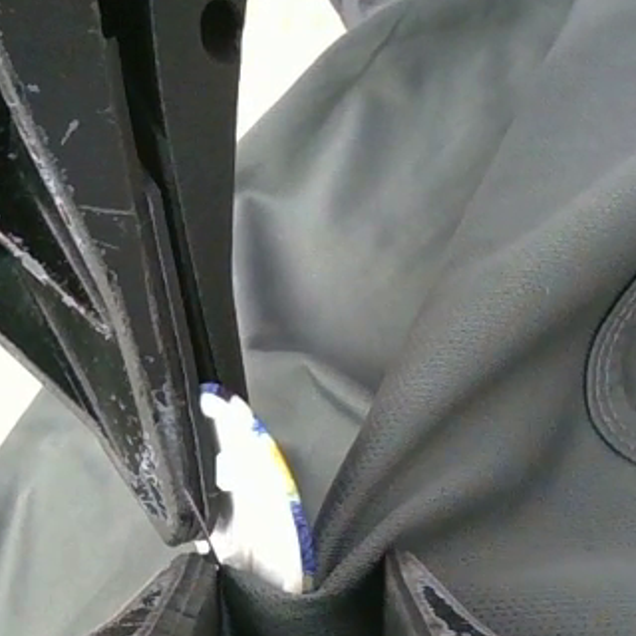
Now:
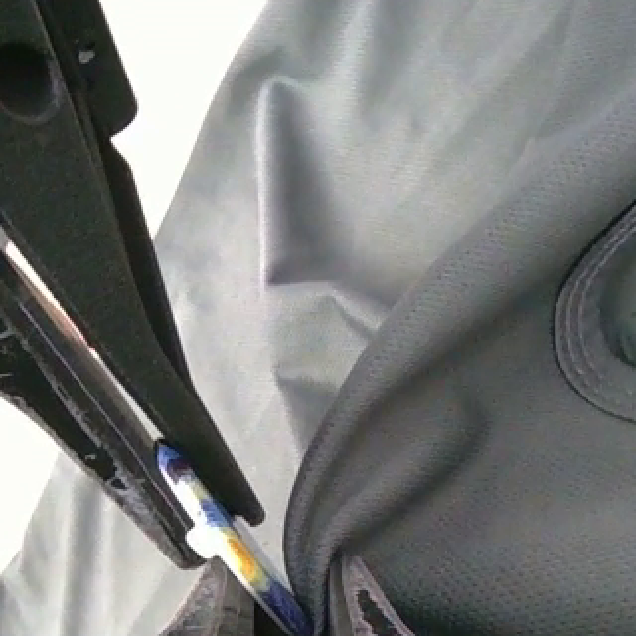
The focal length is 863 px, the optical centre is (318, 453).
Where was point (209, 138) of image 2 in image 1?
hidden
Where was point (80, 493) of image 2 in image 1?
out of view
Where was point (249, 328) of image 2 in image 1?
hidden
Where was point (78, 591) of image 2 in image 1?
out of view
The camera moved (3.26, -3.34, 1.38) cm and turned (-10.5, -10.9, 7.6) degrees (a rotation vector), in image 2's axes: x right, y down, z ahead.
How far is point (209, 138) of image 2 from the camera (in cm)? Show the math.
In image 1: hidden, so can't triangulate
Estimated depth ≈ 32.2 cm
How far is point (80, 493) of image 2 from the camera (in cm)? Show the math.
In image 1: out of view, so can't triangulate
Estimated depth ≈ 37.1 cm
